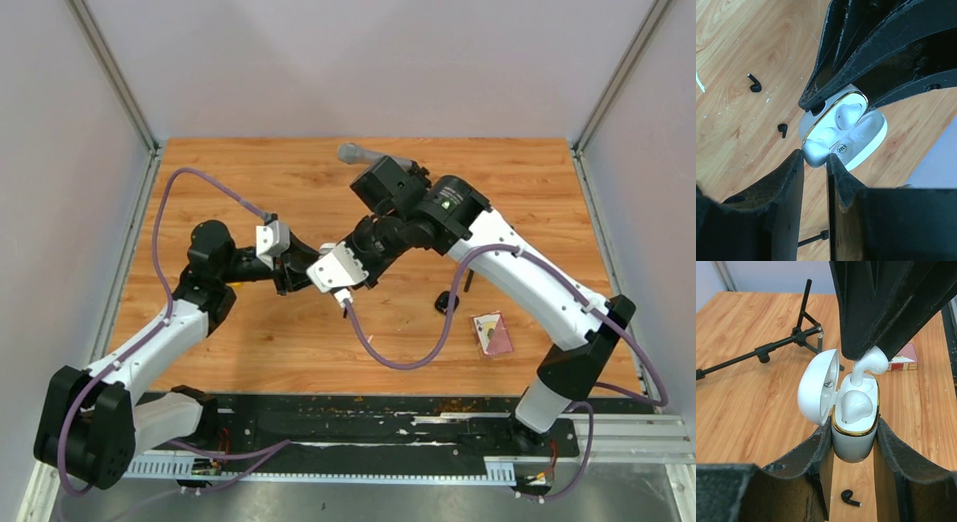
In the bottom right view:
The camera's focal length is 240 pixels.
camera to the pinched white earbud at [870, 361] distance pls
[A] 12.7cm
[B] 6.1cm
[A] 12.7cm
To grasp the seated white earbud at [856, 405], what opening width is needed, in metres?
0.015m.
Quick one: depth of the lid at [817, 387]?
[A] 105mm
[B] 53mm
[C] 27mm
[A] 105mm
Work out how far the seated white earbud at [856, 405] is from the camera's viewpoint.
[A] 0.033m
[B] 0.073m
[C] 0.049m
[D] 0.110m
[D] 0.110m
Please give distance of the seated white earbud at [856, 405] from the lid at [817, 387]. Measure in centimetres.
2.0cm.
